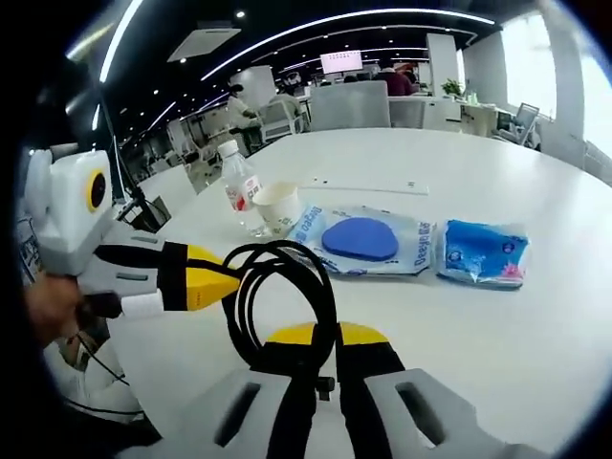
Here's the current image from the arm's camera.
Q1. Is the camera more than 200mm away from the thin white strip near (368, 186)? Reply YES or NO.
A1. YES

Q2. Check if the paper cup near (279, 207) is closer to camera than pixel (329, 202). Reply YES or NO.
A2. YES

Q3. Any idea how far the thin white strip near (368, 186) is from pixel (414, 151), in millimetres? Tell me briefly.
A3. The thin white strip near (368, 186) and pixel (414, 151) are 276mm apart.

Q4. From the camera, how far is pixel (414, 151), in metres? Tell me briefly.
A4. The camera sees pixel (414, 151) at a depth of 0.557m.

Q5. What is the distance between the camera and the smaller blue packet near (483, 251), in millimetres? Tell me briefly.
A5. In camera coordinates, the smaller blue packet near (483, 251) has a depth of 210mm.

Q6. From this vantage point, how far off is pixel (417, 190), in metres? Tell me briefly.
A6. From where the picture was taken, pixel (417, 190) is about 0.387m away.

